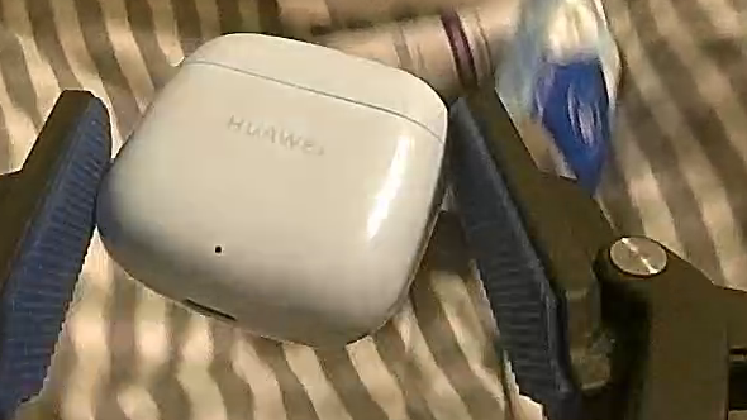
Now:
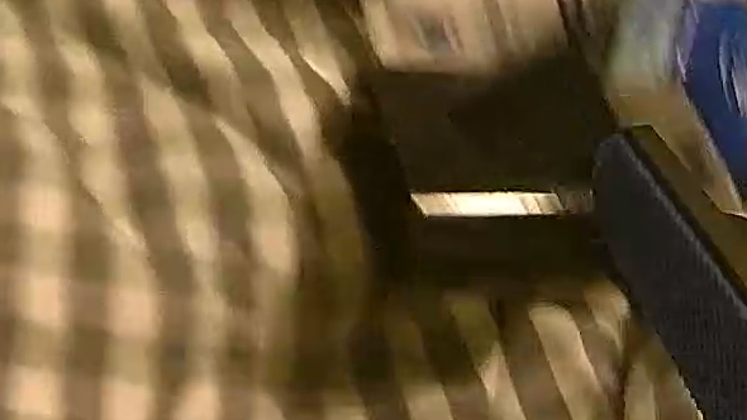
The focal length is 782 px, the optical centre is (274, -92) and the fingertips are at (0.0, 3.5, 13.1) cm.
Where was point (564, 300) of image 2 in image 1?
[457, 271]
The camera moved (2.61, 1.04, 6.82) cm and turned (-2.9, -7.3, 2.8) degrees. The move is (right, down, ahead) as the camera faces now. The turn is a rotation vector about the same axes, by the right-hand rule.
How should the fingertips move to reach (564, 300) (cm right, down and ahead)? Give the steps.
Same point in image 1: (457, 271)
Lens distortion: too large to triangulate
Depth ≈ 15.8 cm
Right of the camera ≈ 6.8 cm
Down from the camera ≈ 9.2 cm
Offset = (right, down, depth) - fingertips = (6.8, 9.2, 15.8) - (0.0, 3.5, 13.1) = (6.8, 5.7, 2.7) cm
Would closing now pinch that exact spot? no
